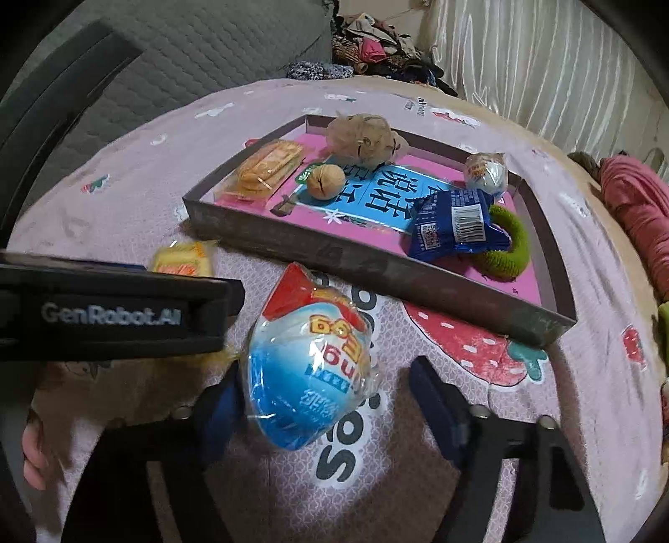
The distance from the camera to the spot at column 136, row 148 is 29.1 cm.
The distance from the camera to the spot at column 436, row 450 is 9.5 cm.
The distance from the camera to the spot at column 312, row 329 is 8.3 cm.
The distance from the camera to the spot at column 306, row 461 is 9.2 cm.
The distance from the camera to the spot at column 327, row 171 is 19.2 cm.
